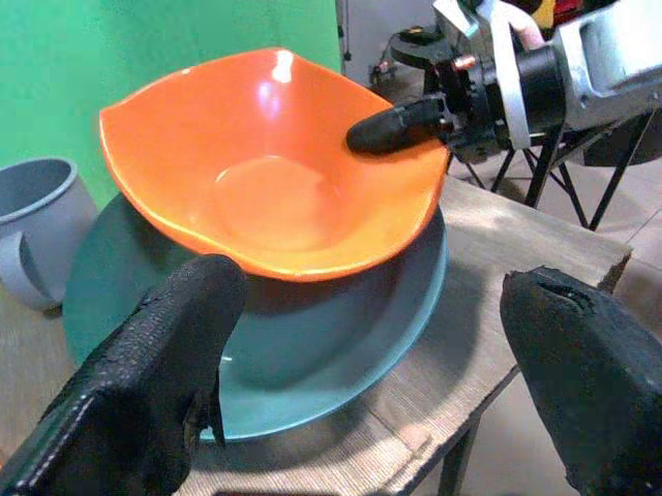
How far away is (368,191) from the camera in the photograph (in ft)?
0.956

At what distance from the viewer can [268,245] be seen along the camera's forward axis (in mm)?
275

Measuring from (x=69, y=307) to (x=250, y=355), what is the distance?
0.109 metres

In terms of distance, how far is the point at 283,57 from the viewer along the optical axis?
320 millimetres

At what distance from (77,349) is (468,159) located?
0.849 feet

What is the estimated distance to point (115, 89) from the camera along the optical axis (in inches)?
14.33

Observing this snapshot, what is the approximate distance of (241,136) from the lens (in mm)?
322

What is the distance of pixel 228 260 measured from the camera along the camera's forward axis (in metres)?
0.097

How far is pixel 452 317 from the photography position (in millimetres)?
280

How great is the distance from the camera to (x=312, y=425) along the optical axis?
0.231m

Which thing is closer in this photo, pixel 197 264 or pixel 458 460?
pixel 197 264

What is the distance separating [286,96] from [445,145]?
0.135 m

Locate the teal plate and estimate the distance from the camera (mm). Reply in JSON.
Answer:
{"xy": [311, 362], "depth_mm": 246}

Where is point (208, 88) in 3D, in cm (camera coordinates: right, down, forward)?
(-9.3, -11.6, 30.1)

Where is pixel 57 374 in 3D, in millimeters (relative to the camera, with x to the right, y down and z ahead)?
(-179, 80, 266)

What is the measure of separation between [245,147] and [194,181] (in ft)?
0.175

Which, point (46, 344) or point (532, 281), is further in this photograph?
point (46, 344)

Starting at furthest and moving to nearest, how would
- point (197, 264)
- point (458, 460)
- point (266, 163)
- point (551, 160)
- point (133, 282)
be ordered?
1. point (551, 160)
2. point (458, 460)
3. point (266, 163)
4. point (133, 282)
5. point (197, 264)
